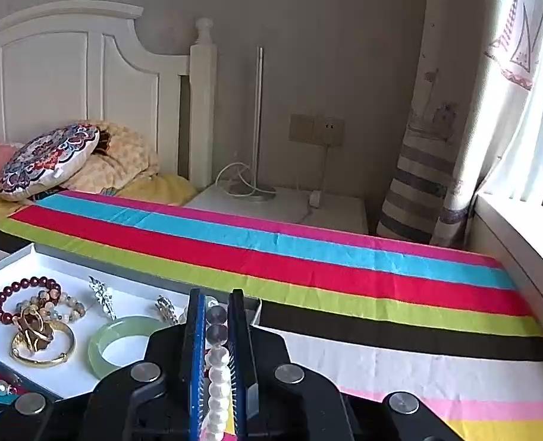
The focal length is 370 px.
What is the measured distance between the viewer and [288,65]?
3.638ft

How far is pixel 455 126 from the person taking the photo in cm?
76.6

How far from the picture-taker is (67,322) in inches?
12.09

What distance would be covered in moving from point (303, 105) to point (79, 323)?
39.53 inches

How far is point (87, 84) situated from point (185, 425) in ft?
4.770

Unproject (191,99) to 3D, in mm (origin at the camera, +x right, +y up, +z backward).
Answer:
(-262, 407, -1164)

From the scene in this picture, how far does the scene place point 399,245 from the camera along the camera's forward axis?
1.811 feet

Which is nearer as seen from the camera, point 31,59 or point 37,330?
point 37,330

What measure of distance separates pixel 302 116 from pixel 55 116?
1005mm

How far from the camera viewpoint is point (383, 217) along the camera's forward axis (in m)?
0.941

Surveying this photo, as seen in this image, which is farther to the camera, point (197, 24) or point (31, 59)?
point (31, 59)

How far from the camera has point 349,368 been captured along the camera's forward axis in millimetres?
304

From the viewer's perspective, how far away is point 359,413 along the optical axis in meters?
0.073

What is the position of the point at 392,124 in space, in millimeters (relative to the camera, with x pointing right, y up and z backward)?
(397, 303, -1116)

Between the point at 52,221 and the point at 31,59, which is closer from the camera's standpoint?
the point at 52,221

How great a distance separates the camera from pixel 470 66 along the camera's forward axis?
70.2cm

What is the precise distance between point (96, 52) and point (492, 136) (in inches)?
51.30

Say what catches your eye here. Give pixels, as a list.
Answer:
- pearl necklace (216, 390)
